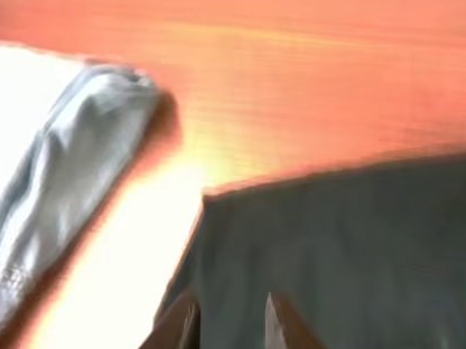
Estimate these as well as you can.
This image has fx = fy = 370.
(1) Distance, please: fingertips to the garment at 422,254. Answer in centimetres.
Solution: 19.9 centimetres
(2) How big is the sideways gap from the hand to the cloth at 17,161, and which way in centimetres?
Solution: 15.1 centimetres to the left
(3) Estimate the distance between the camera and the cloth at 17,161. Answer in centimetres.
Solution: 25.0 centimetres
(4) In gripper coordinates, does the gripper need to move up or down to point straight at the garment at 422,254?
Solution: down
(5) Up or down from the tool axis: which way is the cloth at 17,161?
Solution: down
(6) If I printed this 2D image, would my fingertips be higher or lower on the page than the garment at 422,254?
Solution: lower
